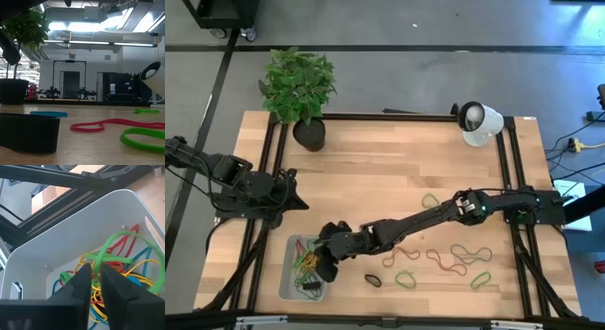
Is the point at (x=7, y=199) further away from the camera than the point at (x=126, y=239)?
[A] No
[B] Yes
B
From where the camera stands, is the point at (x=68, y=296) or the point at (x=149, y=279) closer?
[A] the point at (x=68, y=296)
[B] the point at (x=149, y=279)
A
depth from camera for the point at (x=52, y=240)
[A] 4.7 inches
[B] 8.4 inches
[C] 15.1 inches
B
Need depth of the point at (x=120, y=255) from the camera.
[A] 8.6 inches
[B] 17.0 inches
A
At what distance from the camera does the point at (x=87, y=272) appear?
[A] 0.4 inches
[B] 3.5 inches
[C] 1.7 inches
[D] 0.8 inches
B
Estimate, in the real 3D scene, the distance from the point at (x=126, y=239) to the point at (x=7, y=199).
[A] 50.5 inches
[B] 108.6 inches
B
